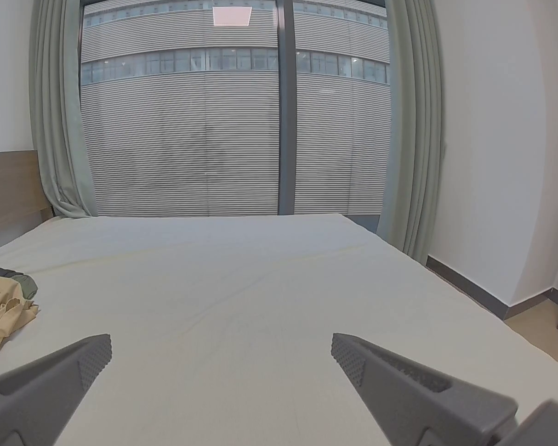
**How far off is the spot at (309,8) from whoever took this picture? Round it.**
1.26m

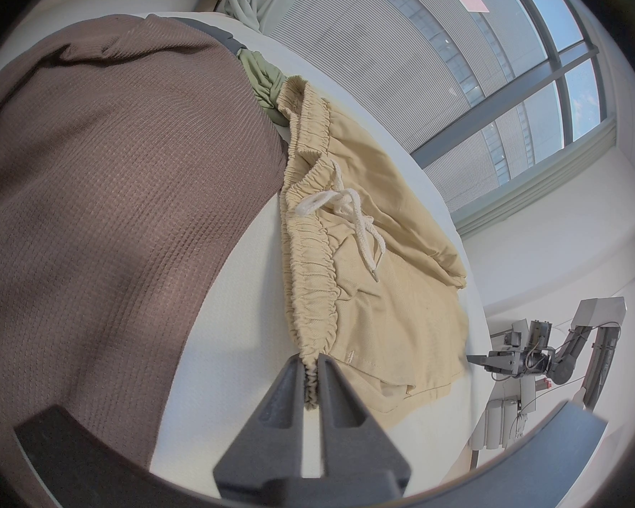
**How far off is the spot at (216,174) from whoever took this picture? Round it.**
0.09m

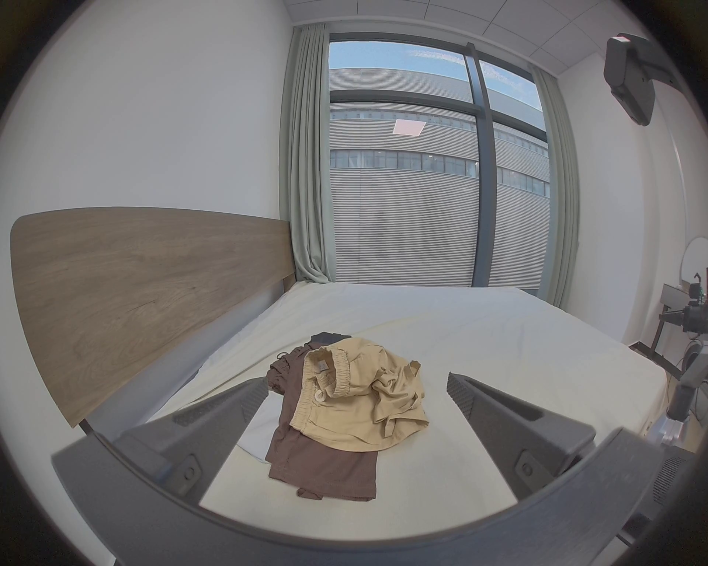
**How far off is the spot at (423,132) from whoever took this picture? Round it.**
1.29m

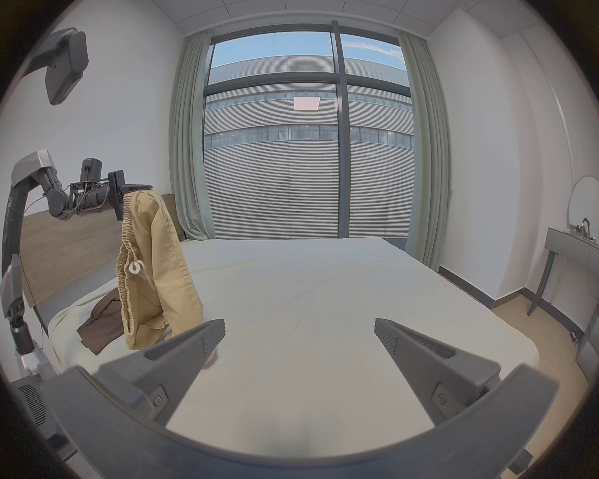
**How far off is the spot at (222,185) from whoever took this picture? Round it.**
1.46m

